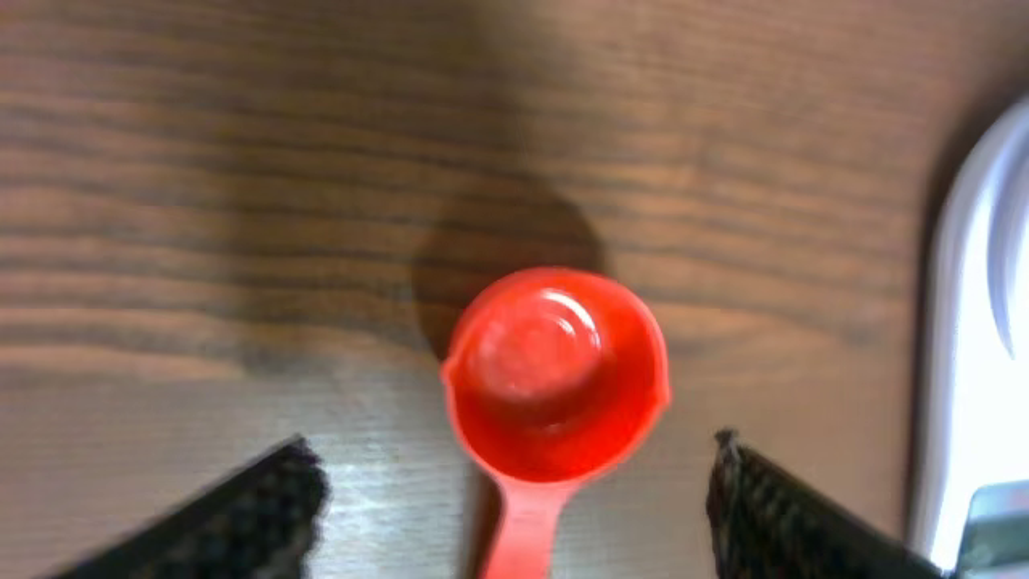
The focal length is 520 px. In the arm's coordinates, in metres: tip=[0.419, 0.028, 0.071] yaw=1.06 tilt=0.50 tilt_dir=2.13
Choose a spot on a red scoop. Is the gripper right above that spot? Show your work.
Red scoop: pixel (555, 367)
Where the gripper would land: (465, 405)
Error right in the picture ≈ 0.034 m
Error up in the picture ≈ 0.007 m
Picture right, in the arm's axes = (cos(yaw), sin(yaw)) = (cos(1.06), sin(1.06)) = (0.489, 0.872)
Picture up, in the arm's axes = (-sin(yaw), cos(yaw)) = (-0.872, 0.489)
Move = error right × picture right + error up × picture up = 0.034 × (0.489, 0.872) + 0.007 × (-0.872, 0.489) = (0.011, 0.033) m
Goal = tip + move = (0.419, 0.028) + (0.011, 0.033) = (0.430, 0.061) m
Distance to move = √(0.011² + 0.033²) = 0.035 m
Lined up (within 0.02 m)? 0.035 ≥ 0.02, so no
